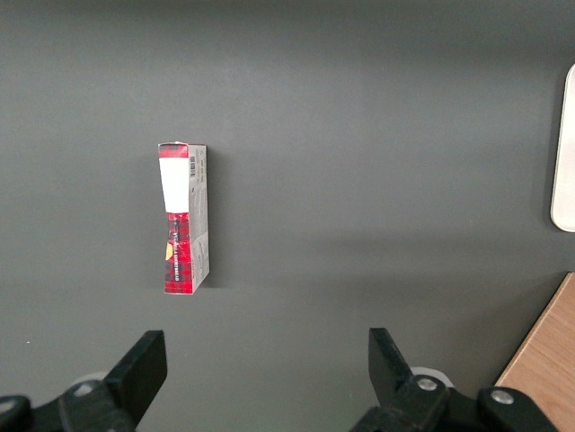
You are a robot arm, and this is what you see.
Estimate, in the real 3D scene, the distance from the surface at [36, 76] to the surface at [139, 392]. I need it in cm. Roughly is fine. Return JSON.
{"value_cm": 56}
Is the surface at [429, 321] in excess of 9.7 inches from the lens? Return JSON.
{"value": true}
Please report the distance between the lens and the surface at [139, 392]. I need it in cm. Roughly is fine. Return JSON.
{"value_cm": 12}
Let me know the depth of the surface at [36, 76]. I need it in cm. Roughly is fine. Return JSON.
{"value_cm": 50}
